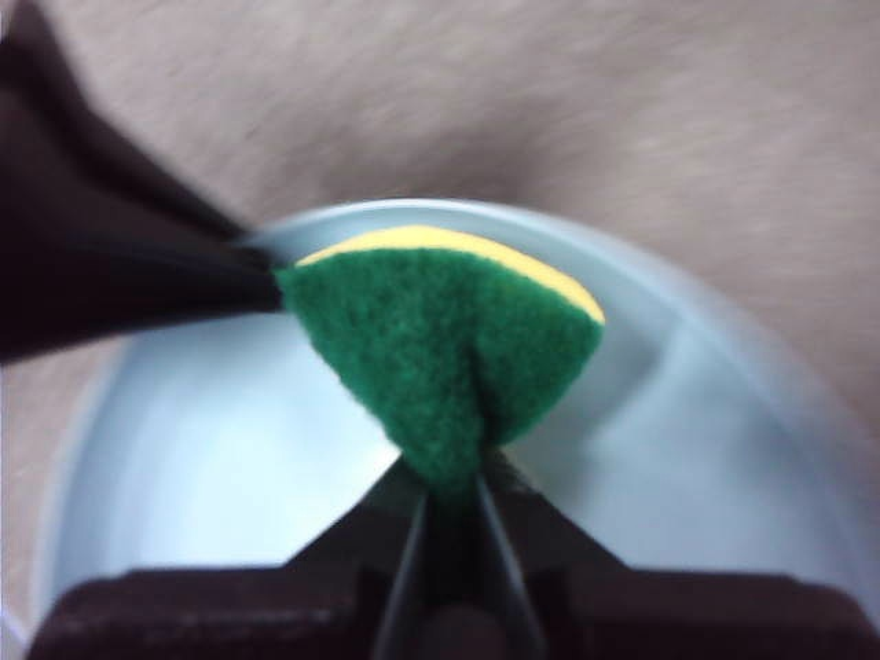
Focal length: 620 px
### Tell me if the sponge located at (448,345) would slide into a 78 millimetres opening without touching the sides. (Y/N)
Y

